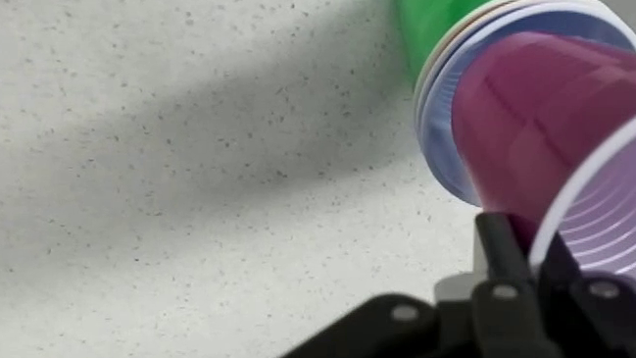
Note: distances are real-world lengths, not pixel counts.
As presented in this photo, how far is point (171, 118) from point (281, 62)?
0.070m

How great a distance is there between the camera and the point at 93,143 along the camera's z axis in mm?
415

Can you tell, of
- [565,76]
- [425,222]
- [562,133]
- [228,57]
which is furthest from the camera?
[425,222]

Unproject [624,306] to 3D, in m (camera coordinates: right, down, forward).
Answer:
(0.053, 0.022, 0.119)

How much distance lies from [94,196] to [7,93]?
0.252ft

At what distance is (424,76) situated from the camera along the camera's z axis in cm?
26.4

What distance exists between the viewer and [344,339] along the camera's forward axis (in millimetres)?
113

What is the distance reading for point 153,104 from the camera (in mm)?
403

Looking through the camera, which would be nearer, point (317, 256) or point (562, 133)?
point (562, 133)

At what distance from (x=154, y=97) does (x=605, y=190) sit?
0.259m

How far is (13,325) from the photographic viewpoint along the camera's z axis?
0.494m

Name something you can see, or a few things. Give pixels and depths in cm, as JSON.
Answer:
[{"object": "magenta cup", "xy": [545, 125], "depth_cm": 15.8}]

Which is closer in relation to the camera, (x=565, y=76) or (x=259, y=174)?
(x=565, y=76)

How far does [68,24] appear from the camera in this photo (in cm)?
37.2

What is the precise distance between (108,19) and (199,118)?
2.81 inches

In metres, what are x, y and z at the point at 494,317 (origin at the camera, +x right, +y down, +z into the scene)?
(0.029, 0.023, 0.117)

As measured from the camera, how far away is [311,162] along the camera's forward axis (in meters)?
0.439

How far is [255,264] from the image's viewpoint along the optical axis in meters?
0.484
